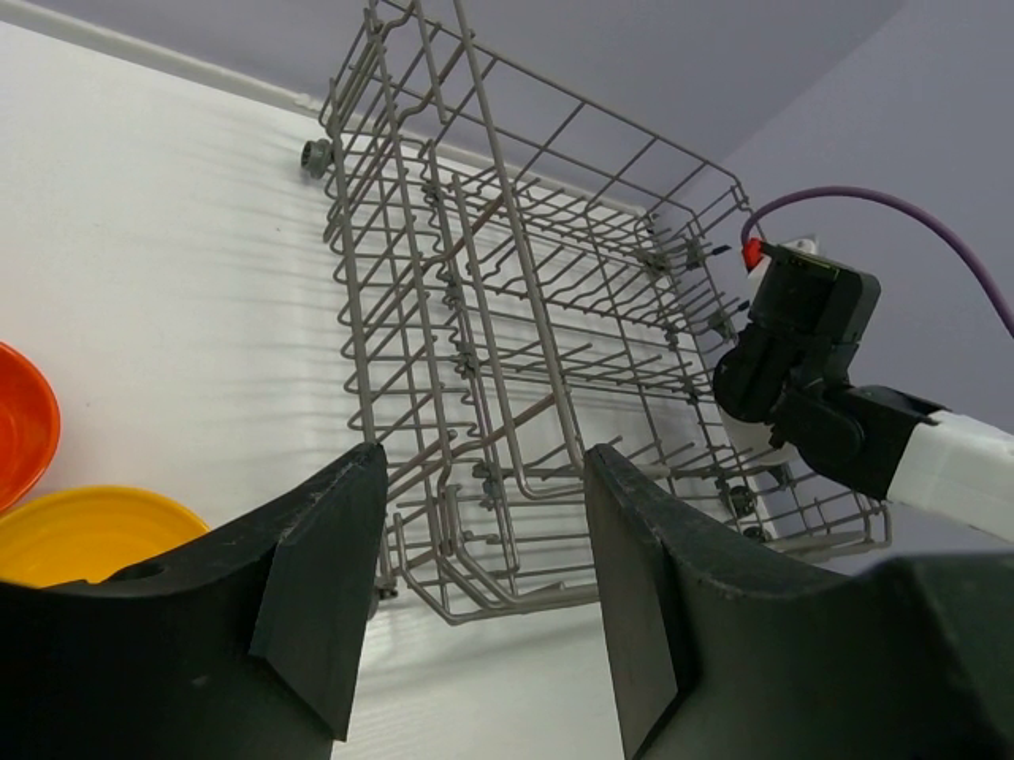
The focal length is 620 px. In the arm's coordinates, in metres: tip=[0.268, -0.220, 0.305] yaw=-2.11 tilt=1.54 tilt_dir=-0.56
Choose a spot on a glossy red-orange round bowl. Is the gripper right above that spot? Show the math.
Glossy red-orange round bowl: pixel (29, 412)
Where the gripper would land: (203, 676)
Offset right in the picture ≈ -0.125 m
Offset up in the picture ≈ 0.104 m
Picture right, in the arm's axes = (cos(yaw), sin(yaw)) = (cos(-2.11), sin(-2.11)) = (-0.513, -0.858)
Picture up, in the arm's axes = (-sin(yaw), cos(yaw)) = (0.858, -0.513)
Move = offset right × picture right + offset up × picture up = -0.125 × (-0.513, -0.858) + 0.104 × (0.858, -0.513) = (0.153, 0.054) m
New position = tip + move = (0.268, -0.220) + (0.153, 0.054) = (0.421, -0.166) m
Distance to move = √(0.153² + 0.054²) = 0.162 m
Lined up (within 0.02 m)? 0.162 ≥ 0.02, so no
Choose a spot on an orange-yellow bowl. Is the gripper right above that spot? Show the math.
Orange-yellow bowl: pixel (80, 534)
Where the gripper would land: (203, 676)
Offset right in the picture ≈ -0.082 m
Offset up in the picture ≈ 0.049 m
Picture right, in the arm's axes = (cos(yaw), sin(yaw)) = (cos(-2.11), sin(-2.11)) = (-0.513, -0.858)
Picture up, in the arm's axes = (-sin(yaw), cos(yaw)) = (0.858, -0.513)
Move = offset right × picture right + offset up × picture up = -0.082 × (-0.513, -0.858) + 0.049 × (0.858, -0.513) = (0.084, 0.045) m
New position = tip + move = (0.268, -0.220) + (0.084, 0.045) = (0.352, -0.175) m
Distance to move = √(0.084² + 0.045²) = 0.095 m
Lined up (within 0.02 m)? 0.095 ≥ 0.02, so no
